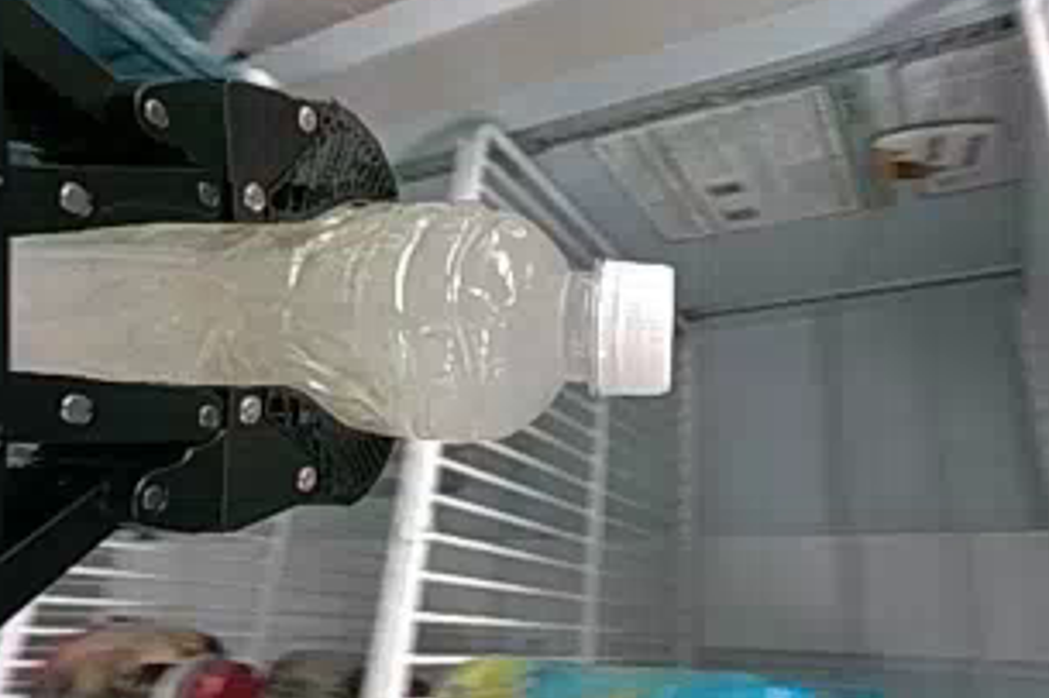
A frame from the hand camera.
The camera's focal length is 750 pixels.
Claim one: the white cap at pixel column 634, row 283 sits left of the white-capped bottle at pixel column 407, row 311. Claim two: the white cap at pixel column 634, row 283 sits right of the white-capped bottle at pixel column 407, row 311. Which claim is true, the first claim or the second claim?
the second claim
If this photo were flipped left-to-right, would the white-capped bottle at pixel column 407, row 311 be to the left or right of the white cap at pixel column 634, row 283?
right
